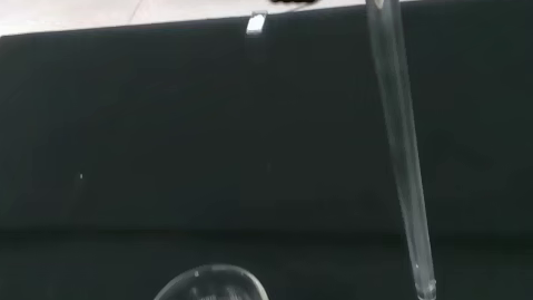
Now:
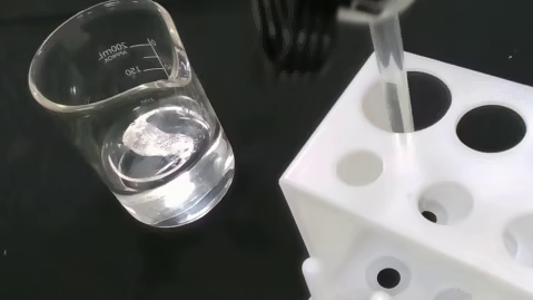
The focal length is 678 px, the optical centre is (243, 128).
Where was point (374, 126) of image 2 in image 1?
out of view
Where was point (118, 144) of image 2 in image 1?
out of view
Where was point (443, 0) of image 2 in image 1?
[469, 261]
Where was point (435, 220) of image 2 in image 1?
out of view
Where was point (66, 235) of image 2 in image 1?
out of view
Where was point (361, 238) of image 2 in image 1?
out of view
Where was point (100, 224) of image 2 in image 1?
out of view
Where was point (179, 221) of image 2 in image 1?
out of view
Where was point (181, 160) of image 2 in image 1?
out of view
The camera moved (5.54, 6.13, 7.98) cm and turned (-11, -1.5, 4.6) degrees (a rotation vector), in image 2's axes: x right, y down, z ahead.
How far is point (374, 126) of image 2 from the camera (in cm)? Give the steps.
Match in image 1: out of view, so can't triangulate
Estimated depth ≈ 23.7 cm
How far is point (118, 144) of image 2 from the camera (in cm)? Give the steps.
Match in image 1: out of view, so can't triangulate
Estimated depth ≈ 30.3 cm
